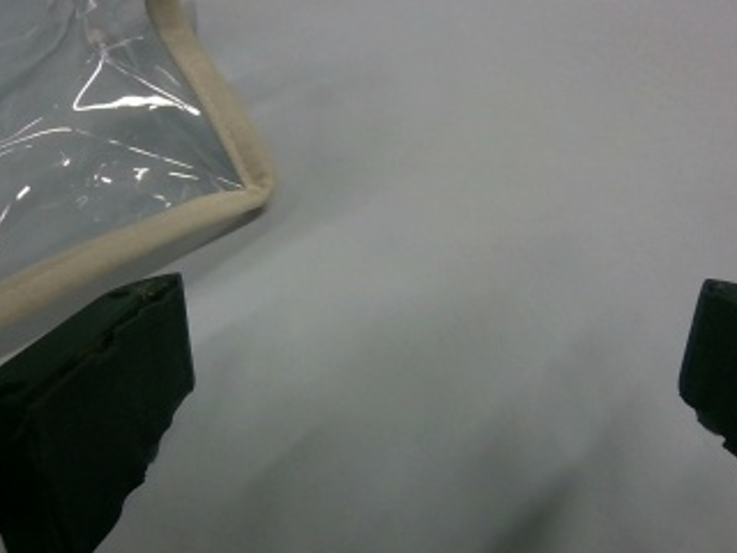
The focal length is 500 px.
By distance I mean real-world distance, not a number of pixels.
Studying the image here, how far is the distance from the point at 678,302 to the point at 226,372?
0.133m

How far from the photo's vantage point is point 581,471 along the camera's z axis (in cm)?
11.7

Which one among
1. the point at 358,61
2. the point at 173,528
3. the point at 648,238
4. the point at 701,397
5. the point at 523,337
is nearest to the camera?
the point at 701,397

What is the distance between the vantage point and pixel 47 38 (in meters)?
0.226

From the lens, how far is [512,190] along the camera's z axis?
0.573ft

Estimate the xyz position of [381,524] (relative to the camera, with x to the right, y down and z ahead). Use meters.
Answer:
(0.003, 0.055, 0.110)

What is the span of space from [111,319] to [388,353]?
0.077m

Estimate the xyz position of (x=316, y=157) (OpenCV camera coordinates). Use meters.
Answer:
(-0.019, -0.043, 0.183)

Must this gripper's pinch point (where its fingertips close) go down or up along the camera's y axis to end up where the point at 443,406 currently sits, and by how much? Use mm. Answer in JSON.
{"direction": "down", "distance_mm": 26}

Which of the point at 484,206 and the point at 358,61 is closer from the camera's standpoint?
the point at 484,206

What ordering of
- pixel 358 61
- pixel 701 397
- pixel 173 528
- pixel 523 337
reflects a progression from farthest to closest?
pixel 358 61 → pixel 523 337 → pixel 173 528 → pixel 701 397

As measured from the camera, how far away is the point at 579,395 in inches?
5.07

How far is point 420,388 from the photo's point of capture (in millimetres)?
129

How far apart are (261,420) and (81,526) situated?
0.061 metres

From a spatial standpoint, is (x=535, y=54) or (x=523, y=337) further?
(x=535, y=54)

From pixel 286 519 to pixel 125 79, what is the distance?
0.183m

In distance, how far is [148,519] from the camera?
110mm

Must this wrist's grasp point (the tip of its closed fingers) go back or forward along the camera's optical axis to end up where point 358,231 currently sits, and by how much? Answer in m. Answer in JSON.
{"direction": "forward", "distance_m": 0.048}

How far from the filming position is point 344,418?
0.124m

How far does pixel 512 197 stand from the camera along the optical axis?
0.566 ft

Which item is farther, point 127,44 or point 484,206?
point 127,44

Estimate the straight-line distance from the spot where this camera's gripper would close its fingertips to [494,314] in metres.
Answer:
0.038

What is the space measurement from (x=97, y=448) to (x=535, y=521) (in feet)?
0.299

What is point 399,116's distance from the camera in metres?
0.199

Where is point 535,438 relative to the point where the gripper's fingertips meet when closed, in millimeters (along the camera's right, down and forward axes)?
(27, 33, 9)

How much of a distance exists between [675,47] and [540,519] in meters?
0.240

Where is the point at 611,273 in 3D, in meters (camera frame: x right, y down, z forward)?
(0.076, -0.001, 0.153)
